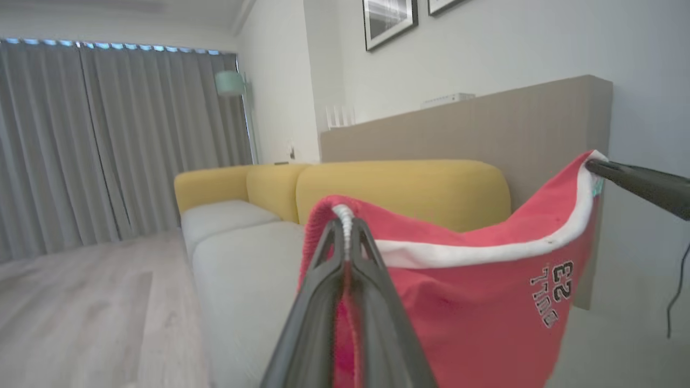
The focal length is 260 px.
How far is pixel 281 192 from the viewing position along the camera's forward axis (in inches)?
69.96

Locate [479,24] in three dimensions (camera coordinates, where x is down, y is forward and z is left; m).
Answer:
(-0.791, 1.115, -0.586)

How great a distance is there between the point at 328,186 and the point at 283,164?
0.831m

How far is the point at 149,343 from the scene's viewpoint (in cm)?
110.4

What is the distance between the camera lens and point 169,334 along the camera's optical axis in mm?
1155

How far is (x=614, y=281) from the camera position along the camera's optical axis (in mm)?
879

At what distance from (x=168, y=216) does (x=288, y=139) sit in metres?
1.842

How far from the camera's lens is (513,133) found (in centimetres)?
83.7

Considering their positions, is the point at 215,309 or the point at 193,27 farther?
the point at 193,27

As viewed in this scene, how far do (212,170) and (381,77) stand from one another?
1.828 m

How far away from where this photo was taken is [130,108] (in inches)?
107.27

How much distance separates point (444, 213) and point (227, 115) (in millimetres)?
3271

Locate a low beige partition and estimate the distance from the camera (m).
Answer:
(464, 124), 0.977 m

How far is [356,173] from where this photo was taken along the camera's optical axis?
3.749ft

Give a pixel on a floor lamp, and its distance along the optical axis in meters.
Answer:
(228, 84), 2.740 meters

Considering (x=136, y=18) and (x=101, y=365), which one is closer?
(x=101, y=365)

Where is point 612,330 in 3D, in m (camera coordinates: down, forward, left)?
(0.244, 0.485, -0.522)

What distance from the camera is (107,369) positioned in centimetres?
96.3

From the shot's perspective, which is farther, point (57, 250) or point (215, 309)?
point (57, 250)
